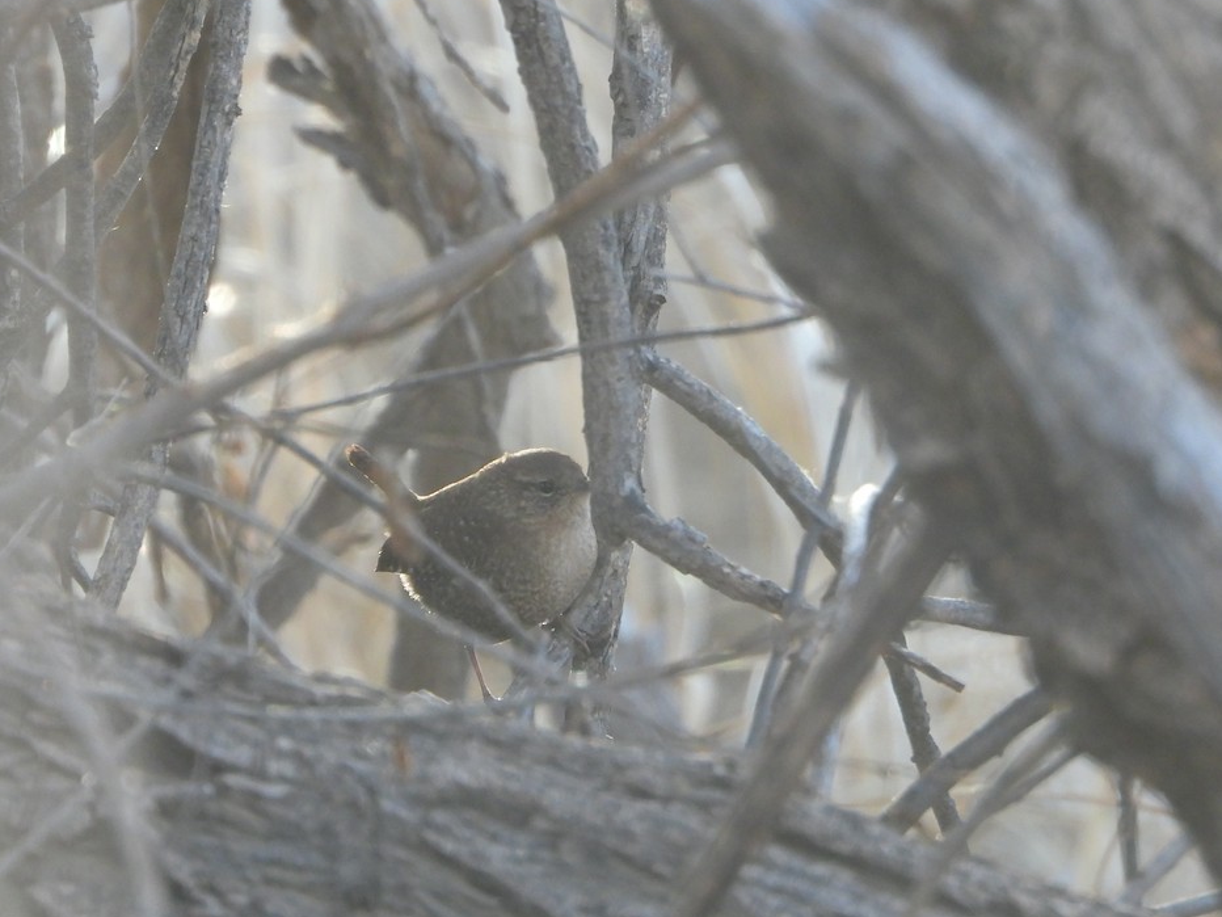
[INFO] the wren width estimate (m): 0.062
